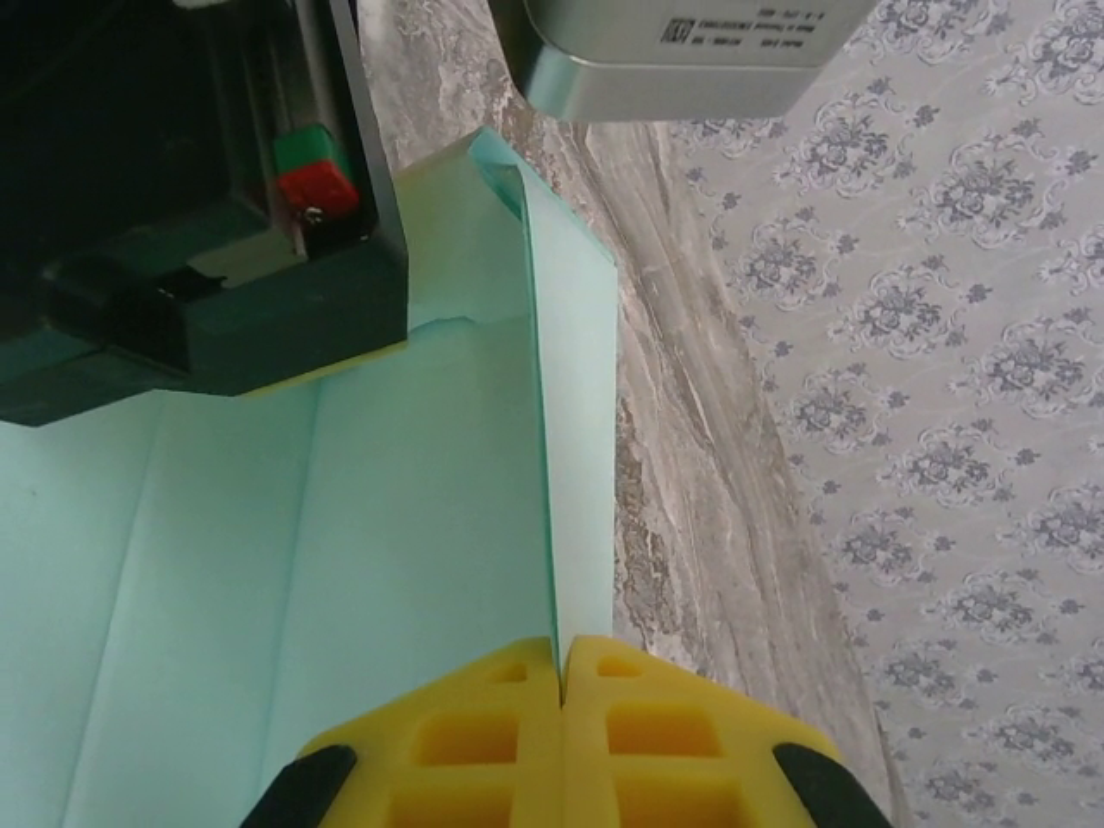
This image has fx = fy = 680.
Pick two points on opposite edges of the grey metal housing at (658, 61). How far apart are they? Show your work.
Physical size ≈ 3.9 cm
Opposite edges: (508, 61), (828, 61)
Apparent size = 828 - 508 = 320 px
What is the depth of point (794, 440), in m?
0.525
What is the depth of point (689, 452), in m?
0.385
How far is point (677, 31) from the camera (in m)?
0.070
